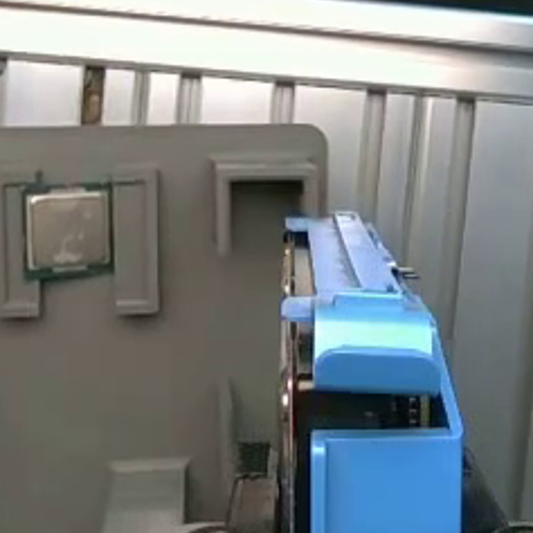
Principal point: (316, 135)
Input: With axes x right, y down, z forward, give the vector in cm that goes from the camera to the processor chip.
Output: (-9.7, 3.8, 35.3)
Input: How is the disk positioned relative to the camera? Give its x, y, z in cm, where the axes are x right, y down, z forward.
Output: (0.9, 4.5, 11.4)
